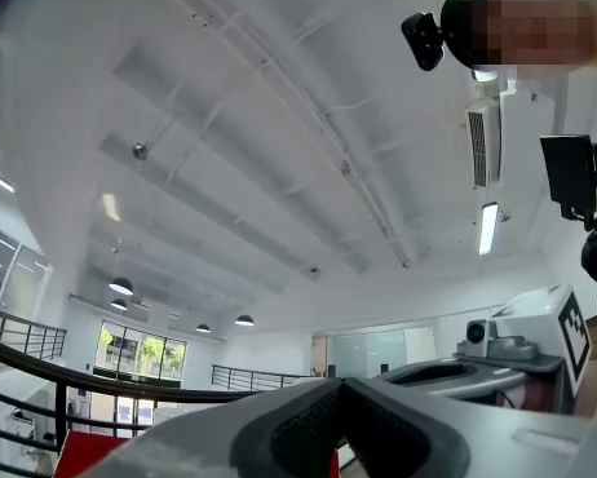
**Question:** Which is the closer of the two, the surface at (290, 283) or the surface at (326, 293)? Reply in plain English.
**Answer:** Measured from the camera, the closer of the surface at (290, 283) and the surface at (326, 293) is the surface at (326, 293).

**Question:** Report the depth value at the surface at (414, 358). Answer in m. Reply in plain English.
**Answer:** The distance between the lens and the surface at (414, 358) is 4.43 m.

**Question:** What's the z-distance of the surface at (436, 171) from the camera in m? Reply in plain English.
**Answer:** The z-distance from the camera to the surface at (436, 171) is 2.34 m.

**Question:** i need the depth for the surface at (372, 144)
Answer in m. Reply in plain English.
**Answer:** Measured from the camera, the surface at (372, 144) is 2.28 m away.

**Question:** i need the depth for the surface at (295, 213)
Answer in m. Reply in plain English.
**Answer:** The surface at (295, 213) has a depth from the camera of 3.49 m.

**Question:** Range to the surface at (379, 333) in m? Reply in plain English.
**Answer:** The photo places the surface at (379, 333) at a depth of 5.45 m.

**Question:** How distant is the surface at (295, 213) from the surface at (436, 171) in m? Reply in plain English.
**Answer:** The segment joining the surface at (436, 171) and the surface at (295, 213) has a length of 2.35 m.

